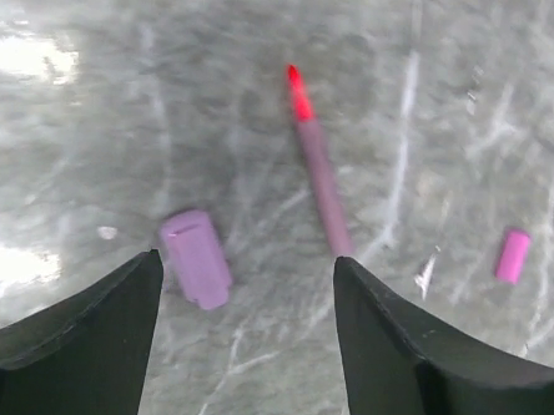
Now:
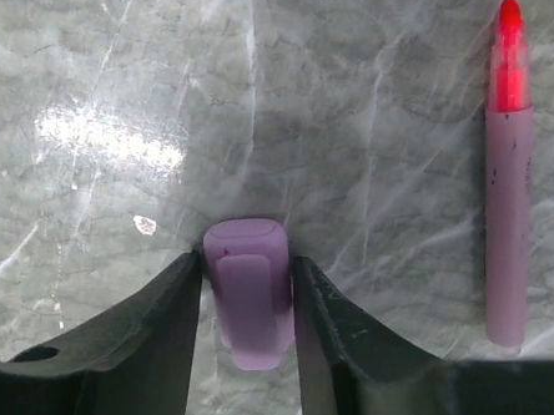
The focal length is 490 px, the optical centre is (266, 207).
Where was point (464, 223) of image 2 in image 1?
[302, 191]
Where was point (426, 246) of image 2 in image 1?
[284, 210]
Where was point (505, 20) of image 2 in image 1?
[291, 76]
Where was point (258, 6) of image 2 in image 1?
[161, 86]
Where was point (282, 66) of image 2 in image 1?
[180, 117]
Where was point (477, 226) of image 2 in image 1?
[310, 191]
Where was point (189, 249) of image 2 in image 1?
[139, 245]
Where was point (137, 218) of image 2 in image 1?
[103, 229]
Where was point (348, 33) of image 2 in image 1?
[213, 93]
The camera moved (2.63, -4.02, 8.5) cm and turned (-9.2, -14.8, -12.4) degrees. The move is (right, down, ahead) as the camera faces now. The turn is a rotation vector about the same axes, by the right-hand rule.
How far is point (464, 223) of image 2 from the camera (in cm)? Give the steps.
In image 1: (302, 191)
Lens distortion: small
Without the rotation = (302, 191) rotated by (9.2, 14.8, 12.4) degrees = (448, 131)
Disparity in y = 131 - 223 = -92 px
Pixels from centre = 131 - 207 = -76 px
Depth = (focal length × move down - pixels from centre × move ahead) / disparity = (490 × (-4.02) - (-76) × 8.5) / (-92) = (-1969.8 - (-646)) / (-92) = -1323.8 / (-92) = 14.4 cm
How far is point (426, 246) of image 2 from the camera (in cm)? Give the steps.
In image 1: (284, 210)
Lens distortion: small
Without the rotation = (284, 210) rotated by (9.2, 14.8, 12.4) degrees = (423, 148)
Disparity in y = 148 - 246 = -98 px
Pixels from centre = 148 - 207 = -59 px
Depth = (focal length × move down - pixels from centre × move ahead) / disparity = (490 × (-4.02) - (-59) × 8.5) / (-98) = (-1969.8 - (-501.5)) / (-98) = -1468.3 / (-98) = 15.0 cm
